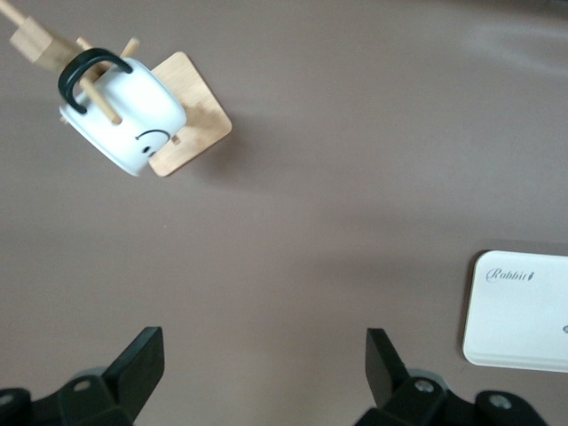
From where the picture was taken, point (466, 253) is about 63 cm away.
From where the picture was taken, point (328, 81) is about 60 cm away.
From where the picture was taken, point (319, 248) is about 63 cm away.
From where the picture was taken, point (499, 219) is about 63 cm away.
